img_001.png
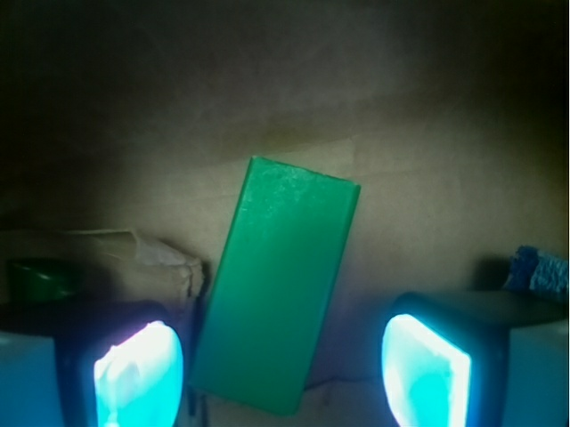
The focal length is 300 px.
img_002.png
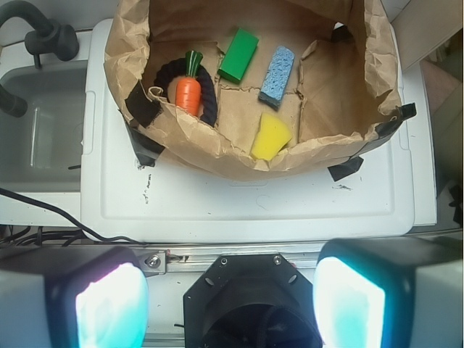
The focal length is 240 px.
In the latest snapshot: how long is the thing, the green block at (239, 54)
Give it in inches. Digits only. 2.5
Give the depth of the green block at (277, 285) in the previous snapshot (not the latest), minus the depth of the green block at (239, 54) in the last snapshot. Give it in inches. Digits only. -8.4
